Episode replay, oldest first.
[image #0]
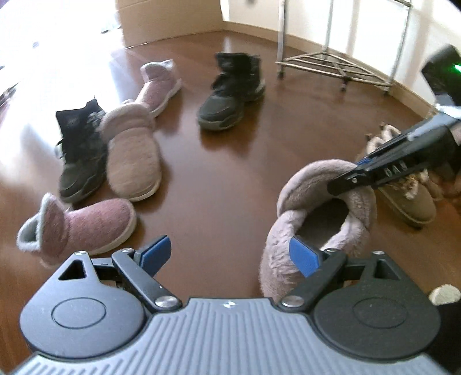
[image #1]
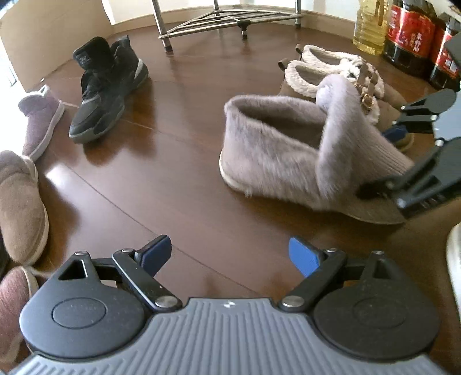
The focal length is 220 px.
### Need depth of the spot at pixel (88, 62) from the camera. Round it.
0.30 m

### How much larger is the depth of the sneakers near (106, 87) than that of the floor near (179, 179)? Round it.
0.07 m

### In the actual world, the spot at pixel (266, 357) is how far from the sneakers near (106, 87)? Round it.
0.47 m

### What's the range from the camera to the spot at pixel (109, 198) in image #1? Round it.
0.27 m

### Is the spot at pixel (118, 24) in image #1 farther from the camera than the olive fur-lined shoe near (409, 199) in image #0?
yes

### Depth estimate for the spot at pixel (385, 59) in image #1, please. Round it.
0.47 m

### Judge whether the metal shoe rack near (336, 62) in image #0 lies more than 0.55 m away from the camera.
yes

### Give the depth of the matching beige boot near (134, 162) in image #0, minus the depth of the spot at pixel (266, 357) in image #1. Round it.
0.34 m

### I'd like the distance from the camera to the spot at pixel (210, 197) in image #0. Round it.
0.39 m

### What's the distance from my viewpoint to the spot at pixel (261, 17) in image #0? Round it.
1.04 m

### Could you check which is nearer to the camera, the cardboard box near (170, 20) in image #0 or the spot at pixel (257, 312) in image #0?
the spot at pixel (257, 312) in image #0

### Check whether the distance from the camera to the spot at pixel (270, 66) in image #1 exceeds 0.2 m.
yes

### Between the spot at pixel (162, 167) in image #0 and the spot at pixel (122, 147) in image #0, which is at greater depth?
the spot at pixel (162, 167) in image #0

